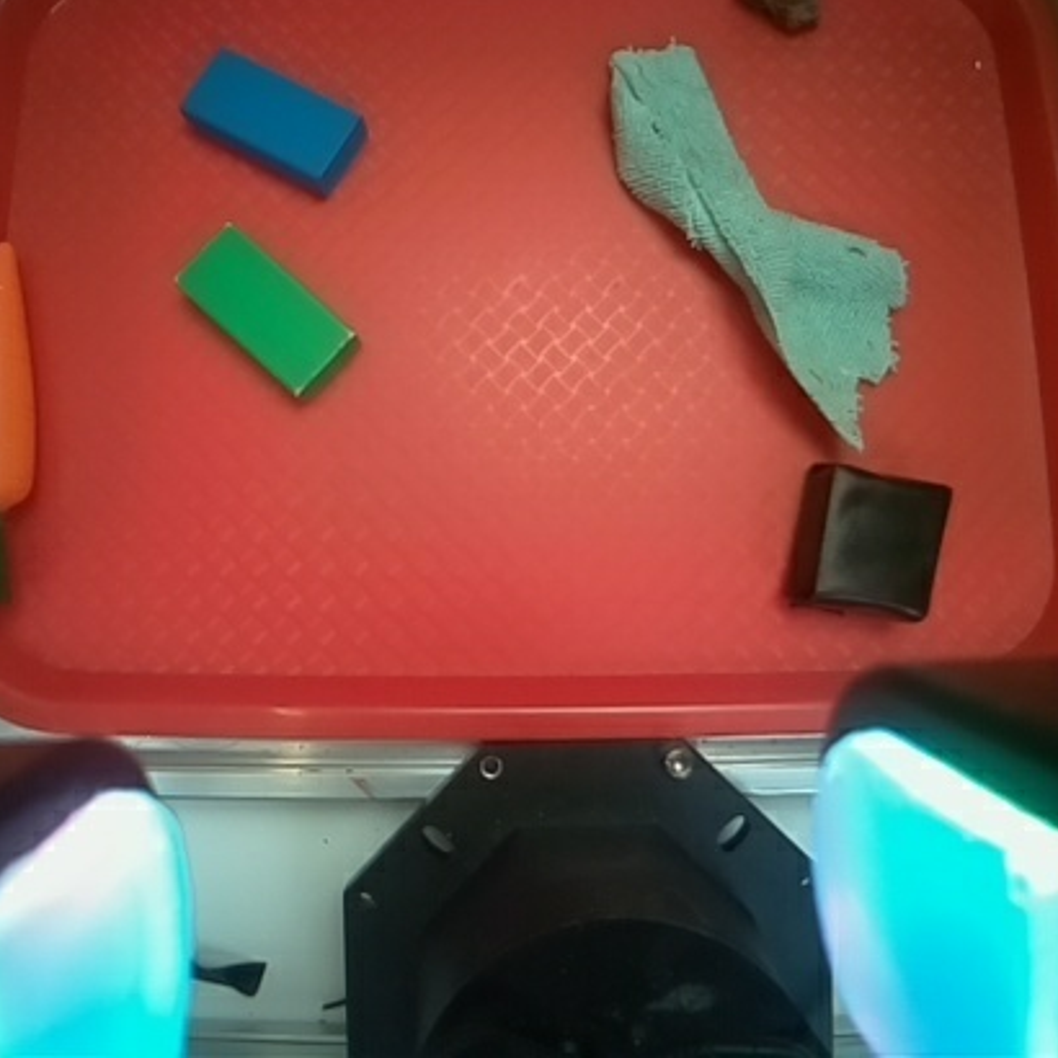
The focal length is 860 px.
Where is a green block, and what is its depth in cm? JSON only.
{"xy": [269, 310], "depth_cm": 29.0}
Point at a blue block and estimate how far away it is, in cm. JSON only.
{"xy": [274, 119], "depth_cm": 29.8}
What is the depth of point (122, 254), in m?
0.304
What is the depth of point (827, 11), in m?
0.318
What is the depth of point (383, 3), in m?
0.318
